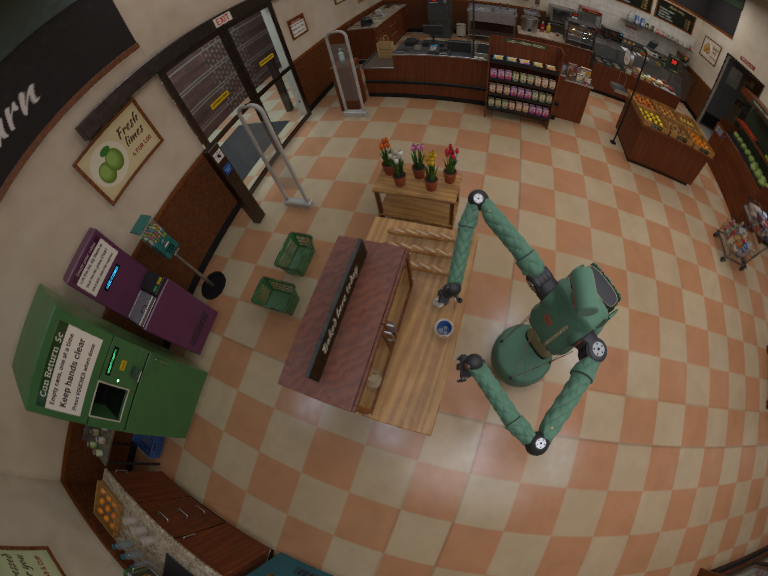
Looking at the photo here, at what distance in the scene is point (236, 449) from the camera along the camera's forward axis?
93.61 inches

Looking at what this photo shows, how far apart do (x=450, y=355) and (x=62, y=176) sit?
11.071 ft

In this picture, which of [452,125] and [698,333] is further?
[452,125]

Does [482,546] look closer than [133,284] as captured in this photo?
Yes

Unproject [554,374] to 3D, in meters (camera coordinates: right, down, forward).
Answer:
(1.505, 0.764, 2.295)

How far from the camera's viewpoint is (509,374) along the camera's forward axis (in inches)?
85.82

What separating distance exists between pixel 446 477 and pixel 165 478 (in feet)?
9.262

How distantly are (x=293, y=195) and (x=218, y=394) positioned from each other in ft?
8.415

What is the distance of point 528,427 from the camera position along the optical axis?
1.127 metres

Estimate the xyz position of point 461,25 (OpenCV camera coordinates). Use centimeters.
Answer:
(194.6, -659.1, 536.6)

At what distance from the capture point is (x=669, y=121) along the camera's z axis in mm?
2529

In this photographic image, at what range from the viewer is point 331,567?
1.800 meters

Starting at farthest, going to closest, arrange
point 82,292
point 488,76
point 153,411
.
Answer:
point 488,76, point 153,411, point 82,292

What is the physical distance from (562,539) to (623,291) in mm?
2500

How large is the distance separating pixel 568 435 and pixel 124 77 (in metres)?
5.136

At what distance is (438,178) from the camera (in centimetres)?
273.0

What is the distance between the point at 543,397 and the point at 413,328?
142.7 centimetres

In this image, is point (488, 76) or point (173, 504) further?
point (488, 76)

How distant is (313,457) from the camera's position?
2.289 m

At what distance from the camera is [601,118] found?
3729 mm

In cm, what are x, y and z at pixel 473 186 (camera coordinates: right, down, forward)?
(105.4, -119.6, 331.0)

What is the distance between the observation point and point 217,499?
7.063ft

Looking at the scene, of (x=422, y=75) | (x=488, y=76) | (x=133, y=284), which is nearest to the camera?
(x=133, y=284)
